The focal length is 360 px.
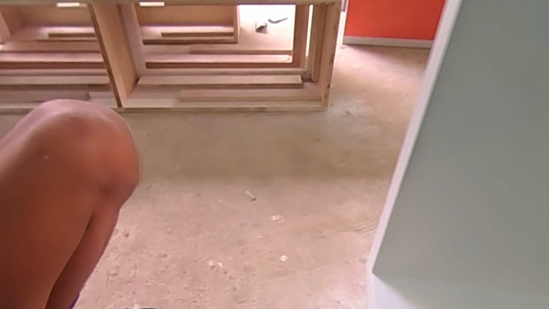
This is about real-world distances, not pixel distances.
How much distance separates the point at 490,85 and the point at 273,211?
63.7 cm

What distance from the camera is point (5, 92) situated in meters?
1.115

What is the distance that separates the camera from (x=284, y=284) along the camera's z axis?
70.3cm

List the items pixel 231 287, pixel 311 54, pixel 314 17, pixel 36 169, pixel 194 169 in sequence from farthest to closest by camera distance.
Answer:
pixel 311 54, pixel 314 17, pixel 194 169, pixel 231 287, pixel 36 169

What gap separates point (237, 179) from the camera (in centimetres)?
90.4

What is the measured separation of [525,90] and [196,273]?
0.624 m

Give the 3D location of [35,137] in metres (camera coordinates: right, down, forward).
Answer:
(-0.205, -0.015, 0.303)

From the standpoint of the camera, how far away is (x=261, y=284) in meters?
0.702

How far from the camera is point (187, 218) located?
808 millimetres

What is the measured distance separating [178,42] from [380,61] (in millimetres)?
806

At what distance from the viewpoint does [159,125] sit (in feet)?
3.492

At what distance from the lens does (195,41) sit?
4.855 feet

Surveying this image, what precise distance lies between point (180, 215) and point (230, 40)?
0.908 meters

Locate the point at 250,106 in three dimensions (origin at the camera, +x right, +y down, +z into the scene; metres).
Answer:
(-0.074, -0.150, 1.127)

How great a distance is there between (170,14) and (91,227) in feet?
4.519

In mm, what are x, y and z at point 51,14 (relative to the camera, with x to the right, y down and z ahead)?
(-1030, -646, 1634)

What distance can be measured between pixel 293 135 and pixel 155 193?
1.360 ft

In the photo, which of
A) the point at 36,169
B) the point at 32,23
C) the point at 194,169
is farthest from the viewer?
the point at 32,23

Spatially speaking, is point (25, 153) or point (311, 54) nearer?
point (25, 153)

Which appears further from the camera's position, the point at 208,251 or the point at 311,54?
the point at 311,54

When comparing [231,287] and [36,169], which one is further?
[231,287]

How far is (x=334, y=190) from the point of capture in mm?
893

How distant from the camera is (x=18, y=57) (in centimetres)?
127.1
